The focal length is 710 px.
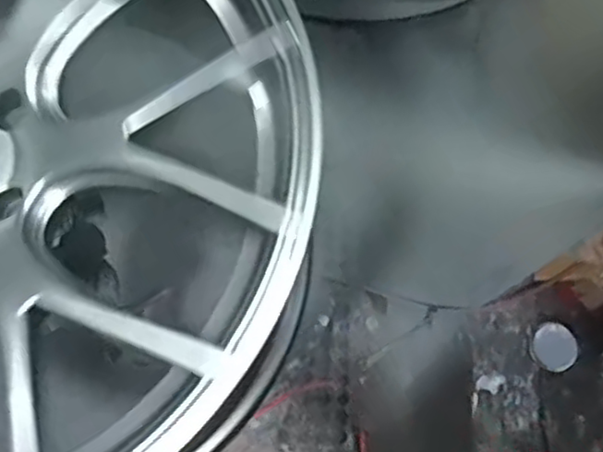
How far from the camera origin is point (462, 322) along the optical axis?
1.475m

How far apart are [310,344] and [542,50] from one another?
780mm

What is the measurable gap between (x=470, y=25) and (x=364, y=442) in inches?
36.54

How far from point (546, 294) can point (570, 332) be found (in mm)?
95

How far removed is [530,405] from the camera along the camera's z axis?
1.434 meters

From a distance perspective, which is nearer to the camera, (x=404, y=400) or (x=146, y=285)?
(x=146, y=285)

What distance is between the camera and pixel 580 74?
56.63 inches

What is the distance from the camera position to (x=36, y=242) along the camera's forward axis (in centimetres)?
46.4

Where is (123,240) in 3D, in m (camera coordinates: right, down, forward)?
(-0.317, 0.025, 1.270)

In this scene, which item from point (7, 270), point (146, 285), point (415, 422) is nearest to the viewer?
point (7, 270)

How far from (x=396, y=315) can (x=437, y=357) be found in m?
0.119

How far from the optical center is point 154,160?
45.0 centimetres

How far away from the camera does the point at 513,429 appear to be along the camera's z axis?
4.658 ft

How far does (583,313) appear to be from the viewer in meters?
1.444

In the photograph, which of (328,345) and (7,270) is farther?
(328,345)

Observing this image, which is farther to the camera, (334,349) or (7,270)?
(334,349)

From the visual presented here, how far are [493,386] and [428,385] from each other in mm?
132

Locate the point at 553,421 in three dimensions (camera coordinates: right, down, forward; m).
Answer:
(0.503, 0.389, 1.420)

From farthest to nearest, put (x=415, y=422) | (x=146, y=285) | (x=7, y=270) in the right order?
(x=415, y=422)
(x=146, y=285)
(x=7, y=270)

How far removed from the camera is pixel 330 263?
1477 millimetres

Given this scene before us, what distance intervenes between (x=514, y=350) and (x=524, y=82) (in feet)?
1.958

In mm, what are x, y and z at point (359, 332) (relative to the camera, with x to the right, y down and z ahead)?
(120, 219, 1465)

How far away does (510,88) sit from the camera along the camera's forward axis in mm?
1643
